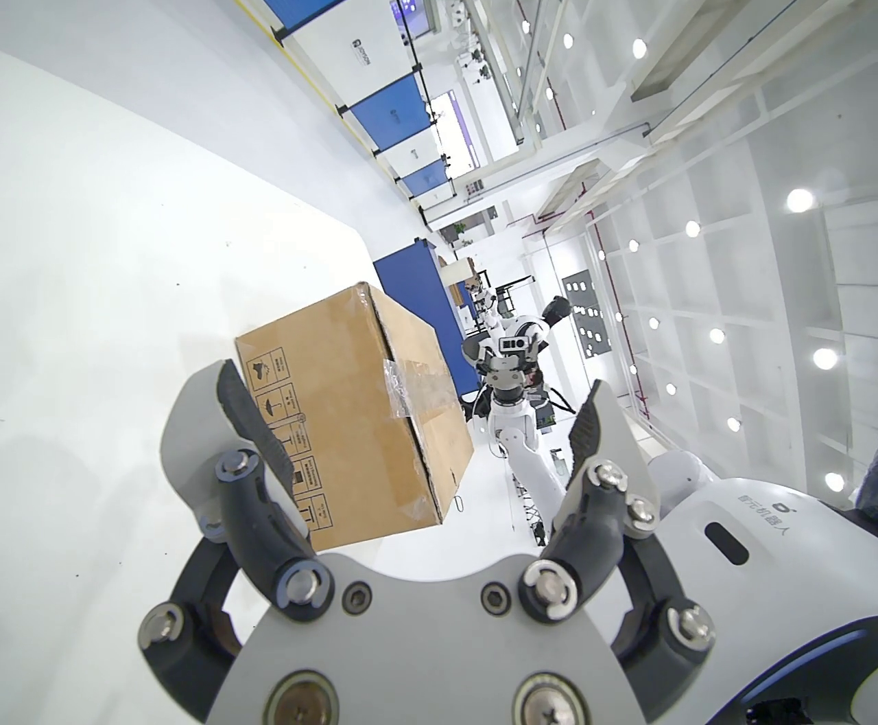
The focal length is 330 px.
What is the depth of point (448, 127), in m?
6.024
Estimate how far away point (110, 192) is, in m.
0.259
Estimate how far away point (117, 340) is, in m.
0.233
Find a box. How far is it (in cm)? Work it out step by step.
Position in the image: (348, 378)
Opposite edges: (317, 302), (411, 529)
Span in pixels = sqrt((411 - 317)**2 + (529 - 302)**2) = 246 px
Actual span ~ 23.4 cm
Depth = focal length * actual span / span in pixels = 330 * 23.4 / 246 = 31.4 cm
